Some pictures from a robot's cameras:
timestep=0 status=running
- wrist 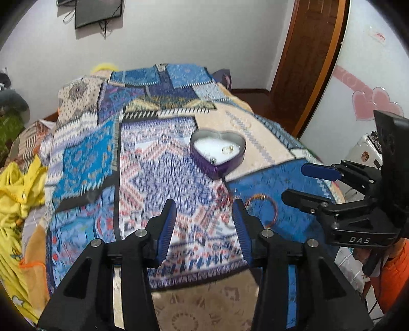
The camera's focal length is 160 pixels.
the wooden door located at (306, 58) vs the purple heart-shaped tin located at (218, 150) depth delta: 942 mm.
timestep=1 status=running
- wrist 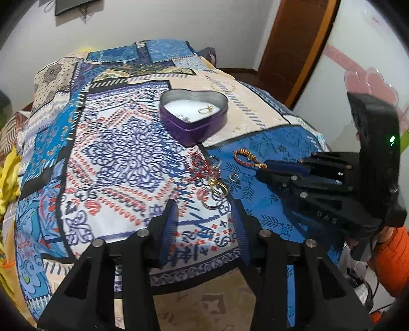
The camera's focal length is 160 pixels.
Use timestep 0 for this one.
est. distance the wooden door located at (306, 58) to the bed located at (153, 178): 2032 mm.
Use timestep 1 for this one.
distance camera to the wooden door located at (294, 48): 1197 mm.
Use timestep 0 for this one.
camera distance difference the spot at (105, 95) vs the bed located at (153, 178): 210 mm.
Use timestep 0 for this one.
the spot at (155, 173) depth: 249 mm.
